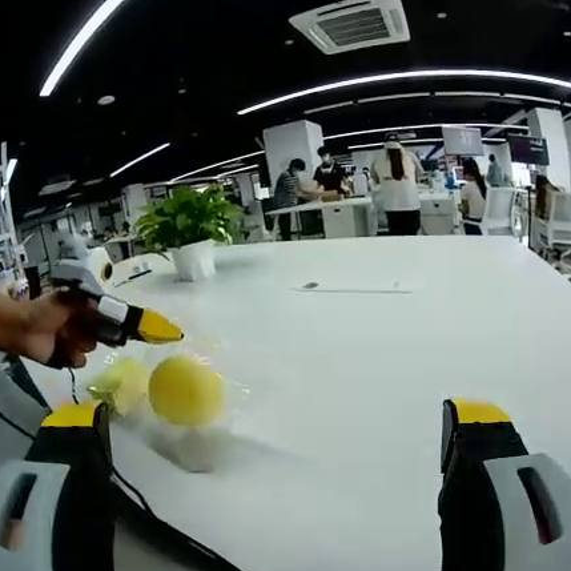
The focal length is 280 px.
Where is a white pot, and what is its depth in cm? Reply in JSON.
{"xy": [192, 260], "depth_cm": 91.2}
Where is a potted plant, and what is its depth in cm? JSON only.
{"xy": [184, 226], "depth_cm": 85.0}
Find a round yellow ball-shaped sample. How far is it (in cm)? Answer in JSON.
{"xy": [187, 393], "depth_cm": 25.9}
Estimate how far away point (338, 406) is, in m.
0.30
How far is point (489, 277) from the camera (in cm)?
53.2
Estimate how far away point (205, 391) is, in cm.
26.4
